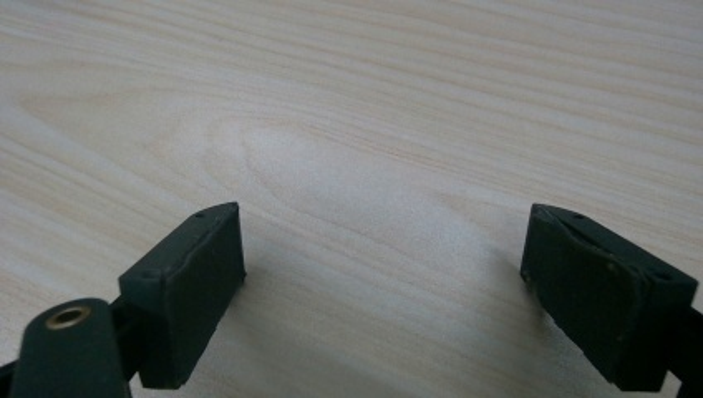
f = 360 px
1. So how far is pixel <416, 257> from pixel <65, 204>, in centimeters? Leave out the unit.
11.2
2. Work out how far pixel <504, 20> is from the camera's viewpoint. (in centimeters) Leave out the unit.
15.8
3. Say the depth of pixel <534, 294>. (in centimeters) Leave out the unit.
10.0
